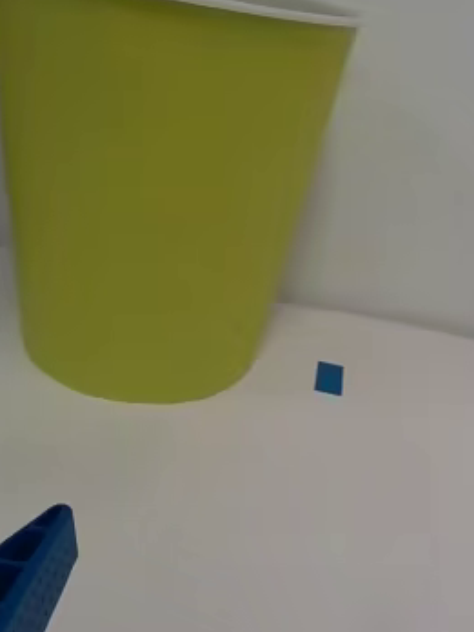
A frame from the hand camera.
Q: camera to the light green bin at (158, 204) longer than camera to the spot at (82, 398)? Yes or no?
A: No.
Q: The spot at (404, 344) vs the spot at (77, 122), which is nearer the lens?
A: The spot at (77, 122).
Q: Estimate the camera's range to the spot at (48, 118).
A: 356 millimeters.
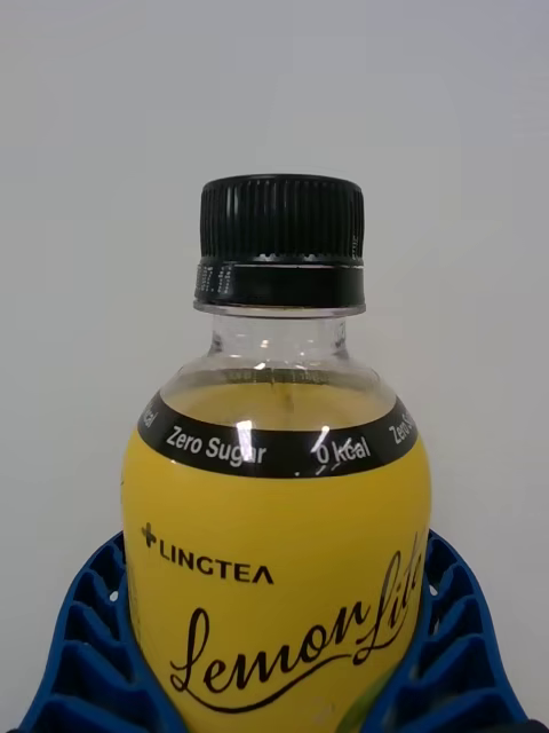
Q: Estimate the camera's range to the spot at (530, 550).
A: 173 millimeters.
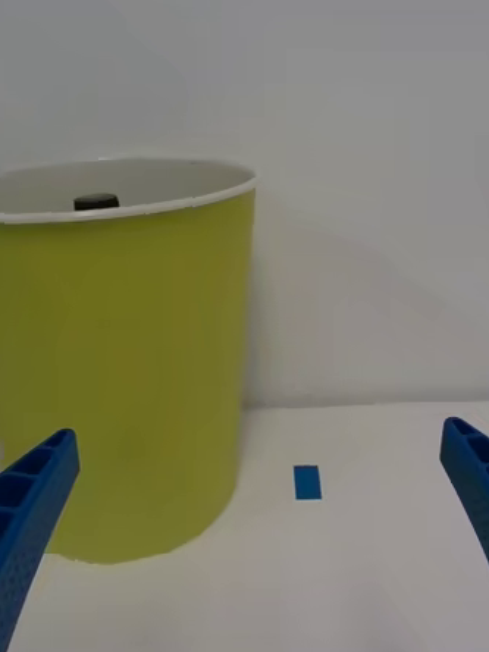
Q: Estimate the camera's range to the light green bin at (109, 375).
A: 317 millimeters.
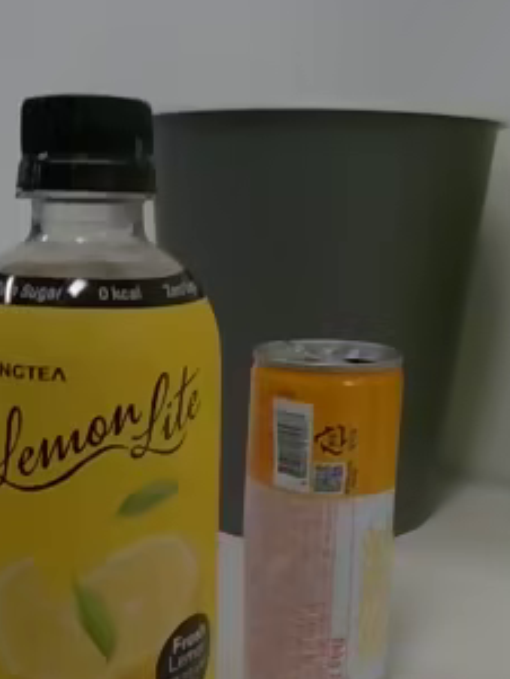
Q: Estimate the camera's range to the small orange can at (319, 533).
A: 294 millimeters.
